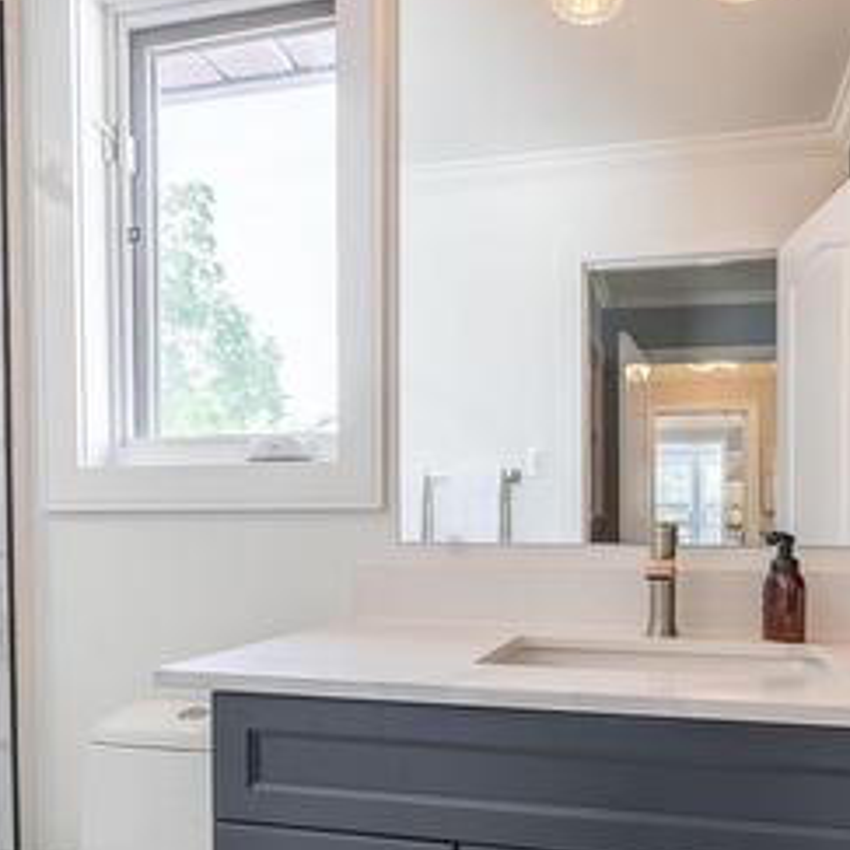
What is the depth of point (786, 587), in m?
1.416
